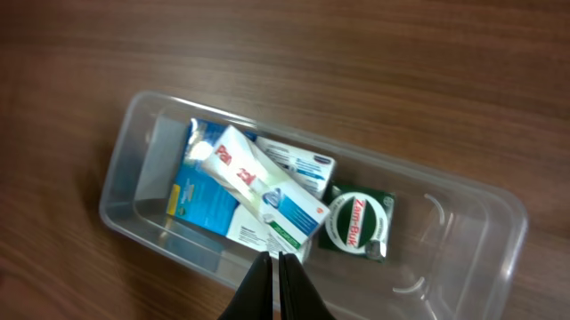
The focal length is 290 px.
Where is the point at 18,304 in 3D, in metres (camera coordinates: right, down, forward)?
(-0.376, 0.208, 0.409)

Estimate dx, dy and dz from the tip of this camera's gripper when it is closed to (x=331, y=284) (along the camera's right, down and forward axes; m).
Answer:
(0.051, 0.096, 0.203)

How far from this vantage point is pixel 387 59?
0.301 m

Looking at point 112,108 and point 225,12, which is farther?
point 112,108

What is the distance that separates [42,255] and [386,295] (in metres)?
0.460

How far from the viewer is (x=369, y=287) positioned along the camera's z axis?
0.289 m

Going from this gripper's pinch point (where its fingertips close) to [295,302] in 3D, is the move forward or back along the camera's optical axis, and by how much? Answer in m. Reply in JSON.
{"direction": "back", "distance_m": 0.034}

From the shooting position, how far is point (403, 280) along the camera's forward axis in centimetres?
28.1

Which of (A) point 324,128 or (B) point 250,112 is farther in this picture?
(B) point 250,112

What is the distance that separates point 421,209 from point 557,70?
0.174 meters

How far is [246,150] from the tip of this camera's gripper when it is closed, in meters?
0.171

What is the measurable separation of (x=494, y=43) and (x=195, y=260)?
0.343m

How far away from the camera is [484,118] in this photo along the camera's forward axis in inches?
10.76

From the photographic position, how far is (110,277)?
1.221 ft

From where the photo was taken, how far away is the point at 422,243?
0.279 m

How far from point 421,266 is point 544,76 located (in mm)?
209

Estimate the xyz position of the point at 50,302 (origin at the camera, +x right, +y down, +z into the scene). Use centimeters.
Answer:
(-32.0, 19.9, 39.5)

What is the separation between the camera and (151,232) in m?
0.270

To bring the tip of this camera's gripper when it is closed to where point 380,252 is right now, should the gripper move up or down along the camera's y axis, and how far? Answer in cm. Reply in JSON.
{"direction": "down", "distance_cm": 5.0}

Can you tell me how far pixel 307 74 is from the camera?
323 mm

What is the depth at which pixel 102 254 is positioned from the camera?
378mm

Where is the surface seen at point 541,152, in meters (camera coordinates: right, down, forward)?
(0.236, -0.006, 0.259)

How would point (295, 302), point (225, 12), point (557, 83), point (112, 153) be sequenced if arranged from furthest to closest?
point (112, 153), point (225, 12), point (557, 83), point (295, 302)

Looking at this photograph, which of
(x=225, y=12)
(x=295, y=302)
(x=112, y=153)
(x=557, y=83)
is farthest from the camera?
(x=112, y=153)

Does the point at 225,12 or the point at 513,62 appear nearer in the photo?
the point at 513,62

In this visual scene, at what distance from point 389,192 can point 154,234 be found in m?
0.230

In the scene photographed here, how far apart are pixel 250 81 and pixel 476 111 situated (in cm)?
23.7
